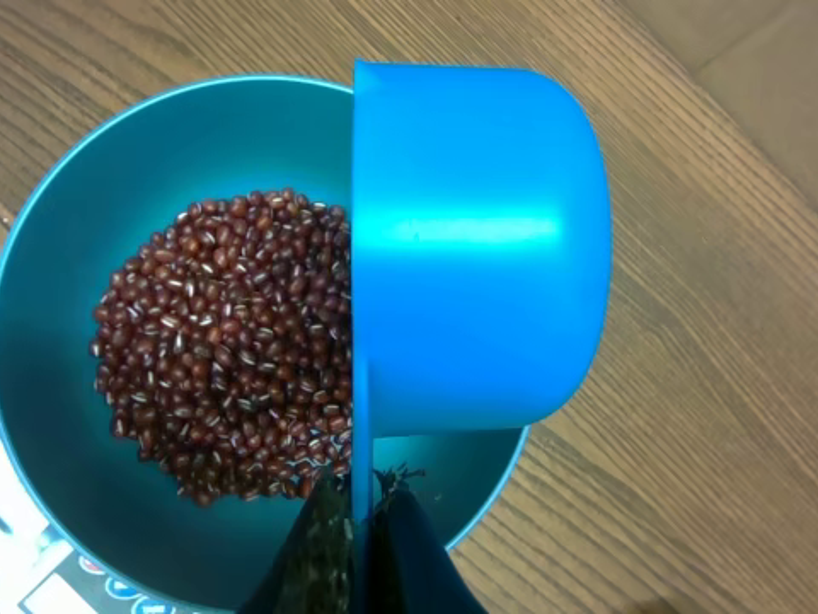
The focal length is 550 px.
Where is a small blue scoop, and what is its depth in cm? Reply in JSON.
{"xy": [481, 227], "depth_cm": 9.3}
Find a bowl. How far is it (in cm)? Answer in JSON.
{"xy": [236, 135], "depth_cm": 20.0}
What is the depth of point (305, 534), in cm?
7.0
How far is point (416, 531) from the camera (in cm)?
7.1
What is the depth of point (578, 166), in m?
0.10
